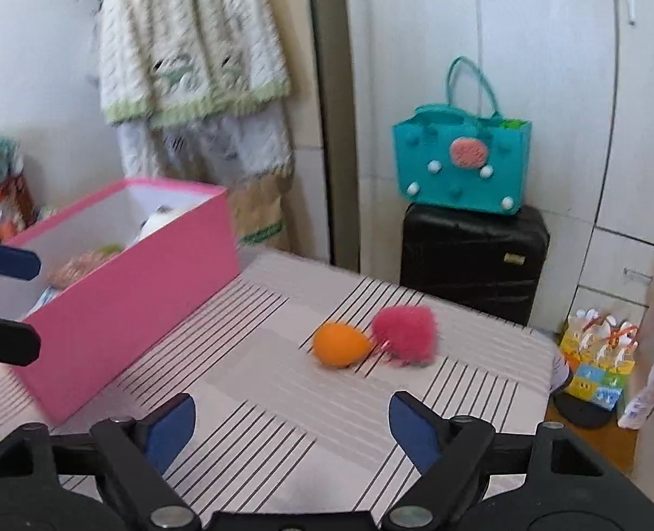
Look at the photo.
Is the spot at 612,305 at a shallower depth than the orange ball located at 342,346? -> No
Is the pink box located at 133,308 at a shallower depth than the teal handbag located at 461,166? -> Yes
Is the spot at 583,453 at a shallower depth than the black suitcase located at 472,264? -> Yes
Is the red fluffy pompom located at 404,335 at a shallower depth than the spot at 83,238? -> Yes
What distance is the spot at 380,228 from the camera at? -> I'd estimate 50.0 inches.
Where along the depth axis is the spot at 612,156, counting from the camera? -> 31.9 inches, roughly.
